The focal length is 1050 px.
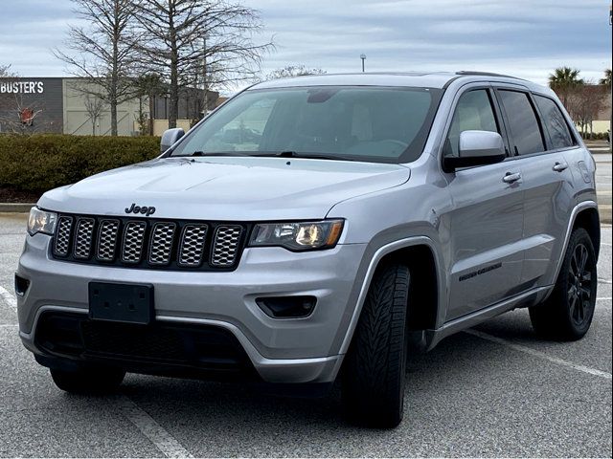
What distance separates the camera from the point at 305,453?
4.66m

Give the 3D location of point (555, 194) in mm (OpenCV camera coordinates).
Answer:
(1624, -228, 6887)

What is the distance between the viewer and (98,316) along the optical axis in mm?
4598

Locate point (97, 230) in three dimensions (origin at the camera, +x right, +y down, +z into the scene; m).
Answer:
(-0.94, 0.01, 4.76)

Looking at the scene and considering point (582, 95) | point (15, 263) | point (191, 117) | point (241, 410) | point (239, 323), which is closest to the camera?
point (239, 323)

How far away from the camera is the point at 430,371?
6324 mm

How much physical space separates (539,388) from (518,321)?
2183mm

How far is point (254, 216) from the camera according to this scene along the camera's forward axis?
4.47 metres

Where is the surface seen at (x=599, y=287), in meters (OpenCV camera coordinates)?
(2.81, 0.56, 10.13)

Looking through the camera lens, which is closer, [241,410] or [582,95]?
[241,410]

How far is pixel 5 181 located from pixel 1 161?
0.39m

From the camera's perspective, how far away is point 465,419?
5254mm

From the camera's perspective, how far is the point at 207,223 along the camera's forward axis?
4.52m

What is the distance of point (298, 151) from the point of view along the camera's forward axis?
18.8 feet

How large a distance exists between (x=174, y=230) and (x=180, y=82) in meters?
28.1

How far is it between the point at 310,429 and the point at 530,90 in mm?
3279

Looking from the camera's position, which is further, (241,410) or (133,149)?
(133,149)

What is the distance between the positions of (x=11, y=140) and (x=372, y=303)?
1632cm

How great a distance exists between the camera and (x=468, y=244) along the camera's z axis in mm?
5652

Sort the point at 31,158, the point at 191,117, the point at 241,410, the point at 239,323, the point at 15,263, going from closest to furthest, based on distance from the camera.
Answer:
the point at 239,323
the point at 241,410
the point at 15,263
the point at 31,158
the point at 191,117

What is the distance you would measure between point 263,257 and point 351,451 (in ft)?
3.21

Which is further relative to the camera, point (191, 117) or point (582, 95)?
point (582, 95)

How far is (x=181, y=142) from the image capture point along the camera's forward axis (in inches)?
251
